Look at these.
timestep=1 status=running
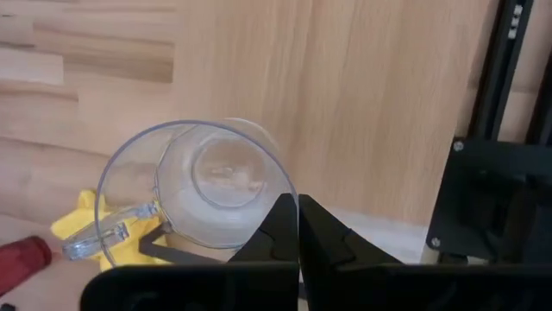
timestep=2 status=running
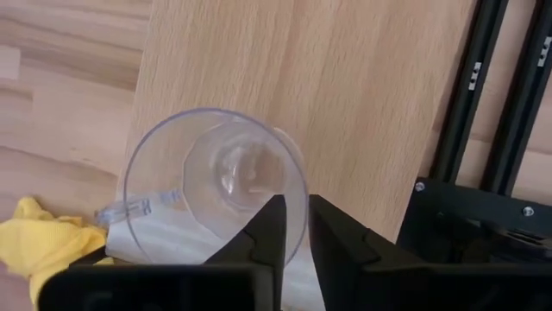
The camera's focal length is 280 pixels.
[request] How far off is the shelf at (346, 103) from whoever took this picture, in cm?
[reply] 17.4 cm.
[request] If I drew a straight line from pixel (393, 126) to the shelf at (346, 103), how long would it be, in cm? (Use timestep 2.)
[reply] 3.2 cm.
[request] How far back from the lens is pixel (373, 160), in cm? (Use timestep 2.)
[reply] 17.3 cm.
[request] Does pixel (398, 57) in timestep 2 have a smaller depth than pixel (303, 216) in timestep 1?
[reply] No.
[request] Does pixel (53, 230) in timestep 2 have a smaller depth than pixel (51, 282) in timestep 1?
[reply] Yes.
